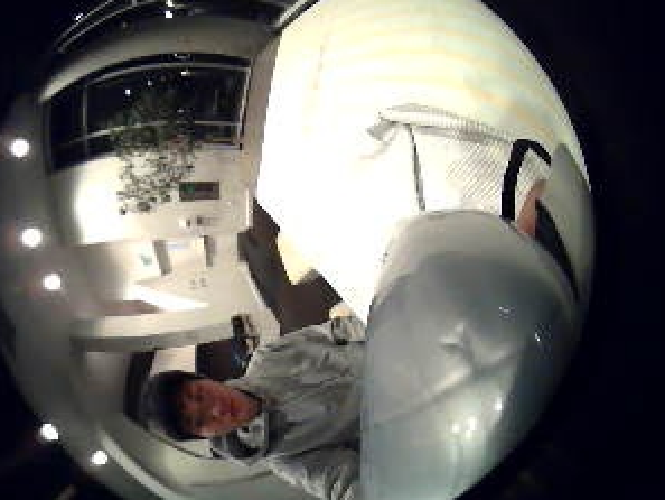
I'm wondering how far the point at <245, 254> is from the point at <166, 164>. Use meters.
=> 2.351 m.
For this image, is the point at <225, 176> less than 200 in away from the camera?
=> Yes.
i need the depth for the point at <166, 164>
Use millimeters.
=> 1172 mm.
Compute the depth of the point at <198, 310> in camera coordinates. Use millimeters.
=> 2328 mm.
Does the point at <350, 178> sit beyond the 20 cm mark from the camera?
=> Yes.
